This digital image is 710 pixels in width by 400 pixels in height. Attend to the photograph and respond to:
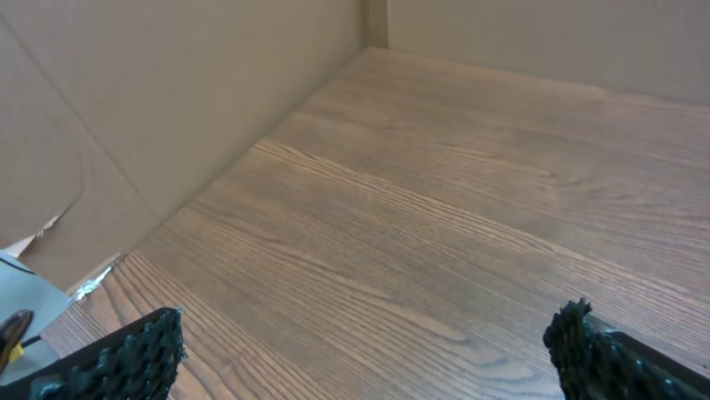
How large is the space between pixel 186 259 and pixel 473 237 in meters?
0.391

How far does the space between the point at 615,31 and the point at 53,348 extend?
925 millimetres

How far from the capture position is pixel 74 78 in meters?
0.401

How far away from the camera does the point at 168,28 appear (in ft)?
1.544

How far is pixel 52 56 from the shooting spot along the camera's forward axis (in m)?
0.377

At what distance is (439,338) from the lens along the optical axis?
15.18 inches

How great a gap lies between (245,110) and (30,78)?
300 mm

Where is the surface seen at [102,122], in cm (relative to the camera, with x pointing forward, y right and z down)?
(44.0, -31.2, -9.6)

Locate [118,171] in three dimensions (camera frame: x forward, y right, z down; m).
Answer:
(0.475, -0.316, -0.038)

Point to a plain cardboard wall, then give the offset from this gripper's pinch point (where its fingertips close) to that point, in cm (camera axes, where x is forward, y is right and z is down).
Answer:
(166, 100), offset (40.6, -26.4, -17.4)

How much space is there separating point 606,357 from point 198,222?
1.826 ft

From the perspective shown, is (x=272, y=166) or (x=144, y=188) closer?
(x=144, y=188)

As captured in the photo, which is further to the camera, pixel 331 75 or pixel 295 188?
pixel 331 75

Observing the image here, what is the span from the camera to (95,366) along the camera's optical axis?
6.5 centimetres

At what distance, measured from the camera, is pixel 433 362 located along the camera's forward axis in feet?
1.215

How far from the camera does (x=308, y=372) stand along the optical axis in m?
0.380

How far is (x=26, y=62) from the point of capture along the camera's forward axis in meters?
0.362

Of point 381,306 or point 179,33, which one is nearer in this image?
point 381,306
